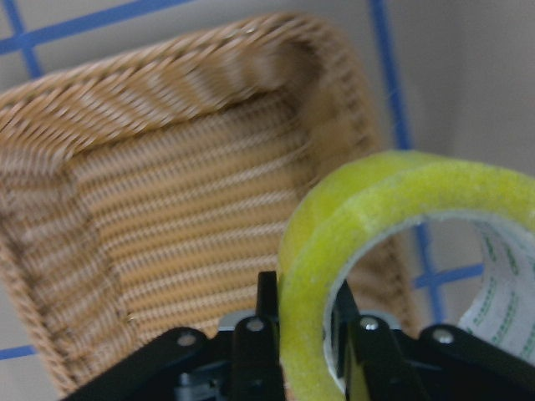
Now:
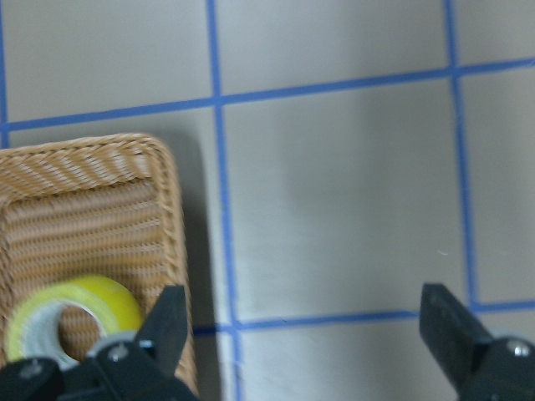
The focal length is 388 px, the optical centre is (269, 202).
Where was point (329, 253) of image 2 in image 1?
out of view
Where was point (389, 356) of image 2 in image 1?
out of view
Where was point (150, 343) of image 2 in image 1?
on the gripper
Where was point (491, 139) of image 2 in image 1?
out of view
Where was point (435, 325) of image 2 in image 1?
on the gripper
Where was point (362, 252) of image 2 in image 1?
out of view
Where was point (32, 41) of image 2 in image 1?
out of view
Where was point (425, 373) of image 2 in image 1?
out of view
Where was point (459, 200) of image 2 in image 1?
out of view
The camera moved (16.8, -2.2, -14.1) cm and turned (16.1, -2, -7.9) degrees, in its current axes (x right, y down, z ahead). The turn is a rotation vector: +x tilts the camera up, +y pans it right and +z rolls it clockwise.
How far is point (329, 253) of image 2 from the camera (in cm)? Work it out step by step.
Same point in image 1: out of view, so can't triangulate
Depth ≈ 38.8 cm
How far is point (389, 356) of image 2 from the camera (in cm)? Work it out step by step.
Same point in image 1: out of view, so can't triangulate
Depth ≈ 37.6 cm
